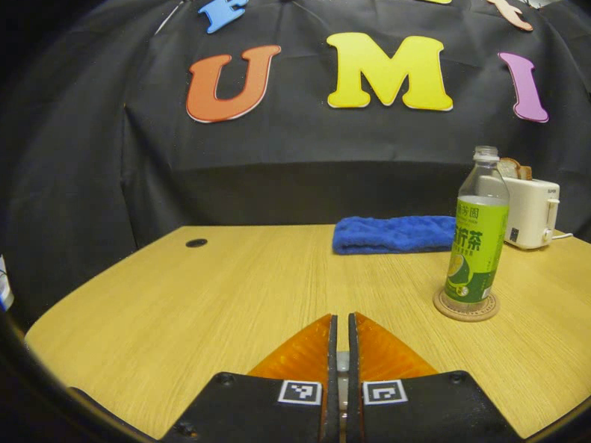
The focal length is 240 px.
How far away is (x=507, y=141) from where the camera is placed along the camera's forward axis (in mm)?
429

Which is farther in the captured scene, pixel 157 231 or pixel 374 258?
pixel 157 231

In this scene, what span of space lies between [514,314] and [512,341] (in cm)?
5.5

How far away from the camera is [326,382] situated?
7.4 centimetres

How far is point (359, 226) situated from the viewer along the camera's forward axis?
1.516 ft

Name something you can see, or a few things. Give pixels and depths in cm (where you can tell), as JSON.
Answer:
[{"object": "water bottle", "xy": [482, 235]}, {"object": "coaster", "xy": [466, 316], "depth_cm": 19.4}, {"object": "pale wood worktop", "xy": [221, 298], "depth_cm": 29.7}]

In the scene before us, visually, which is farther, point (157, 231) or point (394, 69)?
point (157, 231)

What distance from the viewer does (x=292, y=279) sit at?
34.6 cm

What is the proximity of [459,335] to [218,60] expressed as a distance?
3.022 feet

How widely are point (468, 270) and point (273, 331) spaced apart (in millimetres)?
221

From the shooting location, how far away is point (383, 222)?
486 mm

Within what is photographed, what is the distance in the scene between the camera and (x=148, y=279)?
0.35m

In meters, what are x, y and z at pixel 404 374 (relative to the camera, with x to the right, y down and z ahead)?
(0.040, 0.071, 0.070)

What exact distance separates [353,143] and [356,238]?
0.29 meters

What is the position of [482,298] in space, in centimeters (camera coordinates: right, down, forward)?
(20.5, 10.2, 19.5)

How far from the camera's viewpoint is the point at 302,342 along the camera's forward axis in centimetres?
10.8

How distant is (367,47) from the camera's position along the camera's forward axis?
477 millimetres

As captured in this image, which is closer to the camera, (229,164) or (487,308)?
(487,308)
